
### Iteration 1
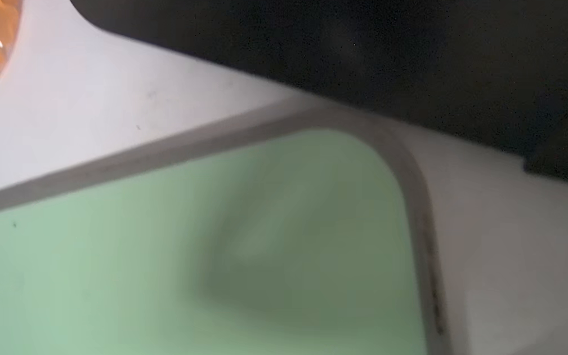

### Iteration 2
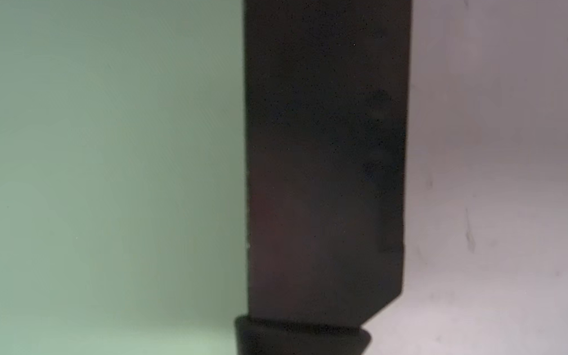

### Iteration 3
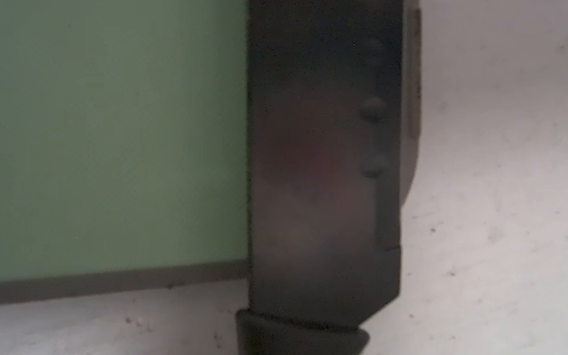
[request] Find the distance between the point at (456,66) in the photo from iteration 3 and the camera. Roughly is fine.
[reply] 111 mm
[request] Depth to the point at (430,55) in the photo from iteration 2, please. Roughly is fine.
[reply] 159 mm
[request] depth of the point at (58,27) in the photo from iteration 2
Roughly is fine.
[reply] 140 mm
